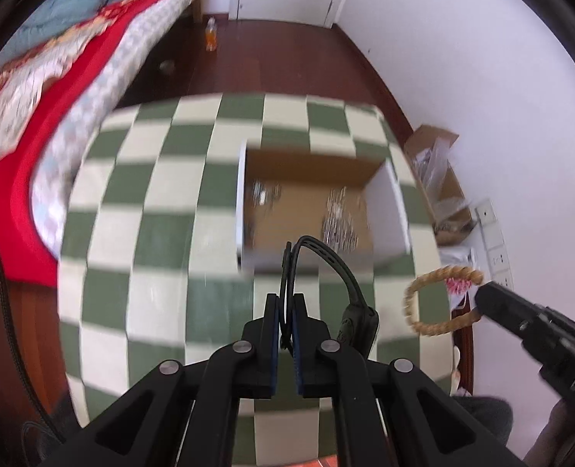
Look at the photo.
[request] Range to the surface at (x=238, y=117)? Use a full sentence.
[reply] The range from the camera to the surface at (x=238, y=117) is 0.347 m.
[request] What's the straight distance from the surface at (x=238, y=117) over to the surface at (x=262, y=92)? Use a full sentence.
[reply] The surface at (x=238, y=117) and the surface at (x=262, y=92) are 0.843 m apart.
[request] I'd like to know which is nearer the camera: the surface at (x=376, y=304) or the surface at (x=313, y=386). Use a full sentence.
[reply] Of the surface at (x=376, y=304) and the surface at (x=313, y=386), the lower depth value goes to the surface at (x=313, y=386).
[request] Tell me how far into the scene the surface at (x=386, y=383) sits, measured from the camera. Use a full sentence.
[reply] The surface at (x=386, y=383) sits 0.064 m from the camera.
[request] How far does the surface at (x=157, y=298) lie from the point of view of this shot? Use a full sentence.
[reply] Seen from the camera, the surface at (x=157, y=298) lies at a depth of 0.234 m.
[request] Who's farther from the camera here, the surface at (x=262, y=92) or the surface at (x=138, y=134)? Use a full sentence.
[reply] Between the surface at (x=262, y=92) and the surface at (x=138, y=134), the one lying at greater depth is the surface at (x=262, y=92).
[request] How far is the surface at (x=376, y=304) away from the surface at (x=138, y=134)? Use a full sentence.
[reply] The actual distance between the surface at (x=376, y=304) and the surface at (x=138, y=134) is close to 0.440 m.
